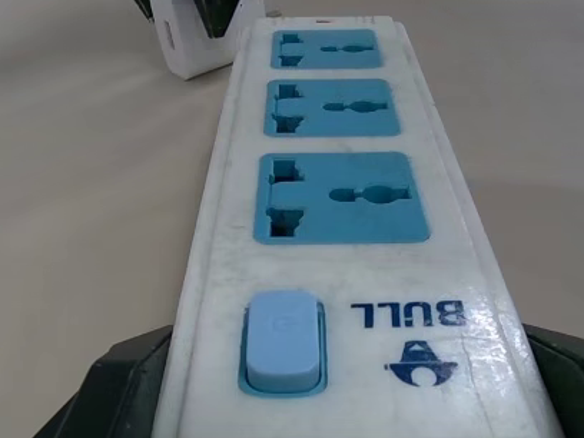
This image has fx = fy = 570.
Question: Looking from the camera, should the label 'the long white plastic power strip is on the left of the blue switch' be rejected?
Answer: yes

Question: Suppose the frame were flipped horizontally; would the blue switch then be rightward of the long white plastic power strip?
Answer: yes

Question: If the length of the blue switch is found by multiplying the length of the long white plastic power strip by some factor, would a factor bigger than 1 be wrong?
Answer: yes

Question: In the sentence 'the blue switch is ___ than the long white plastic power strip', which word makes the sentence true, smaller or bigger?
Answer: smaller

